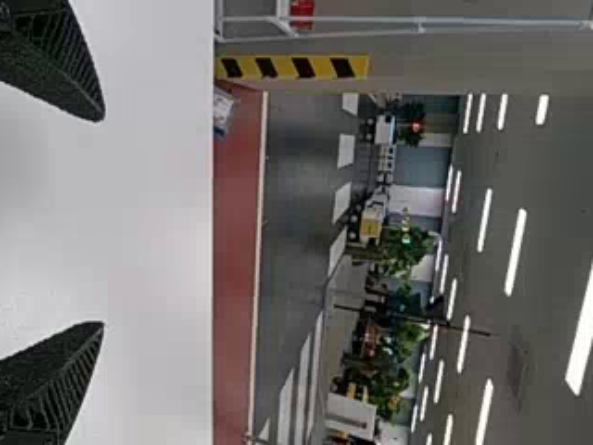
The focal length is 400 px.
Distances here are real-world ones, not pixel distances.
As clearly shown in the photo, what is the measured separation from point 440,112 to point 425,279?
4236 millimetres

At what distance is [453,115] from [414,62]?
9.355m

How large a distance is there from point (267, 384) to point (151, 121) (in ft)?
12.852

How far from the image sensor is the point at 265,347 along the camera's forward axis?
362.5 centimetres

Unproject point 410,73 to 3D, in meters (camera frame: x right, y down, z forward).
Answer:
(0.510, -0.676, 1.854)

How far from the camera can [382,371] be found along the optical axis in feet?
33.137

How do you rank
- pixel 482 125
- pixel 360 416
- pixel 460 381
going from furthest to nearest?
pixel 482 125
pixel 460 381
pixel 360 416

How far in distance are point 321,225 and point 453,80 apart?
3.760m

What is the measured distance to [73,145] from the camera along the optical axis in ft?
0.814

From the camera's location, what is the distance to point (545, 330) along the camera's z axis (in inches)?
184.23

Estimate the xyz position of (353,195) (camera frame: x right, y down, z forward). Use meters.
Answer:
(1.136, -0.553, 8.380)

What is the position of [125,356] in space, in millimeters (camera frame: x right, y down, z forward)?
(-145, 114, 327)

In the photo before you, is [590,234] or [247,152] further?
[590,234]

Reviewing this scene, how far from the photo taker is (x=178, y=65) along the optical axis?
1.174ft

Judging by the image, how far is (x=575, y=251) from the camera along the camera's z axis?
13.699 ft

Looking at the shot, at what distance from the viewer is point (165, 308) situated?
1.256 feet

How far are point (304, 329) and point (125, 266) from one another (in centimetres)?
517.0

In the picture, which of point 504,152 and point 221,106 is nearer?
point 221,106

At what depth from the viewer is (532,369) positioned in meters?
4.882

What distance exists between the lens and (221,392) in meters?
2.745

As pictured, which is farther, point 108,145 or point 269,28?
point 269,28

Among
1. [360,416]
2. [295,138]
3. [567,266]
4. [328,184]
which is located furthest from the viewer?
[360,416]

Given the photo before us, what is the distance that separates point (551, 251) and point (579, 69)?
3.747 m
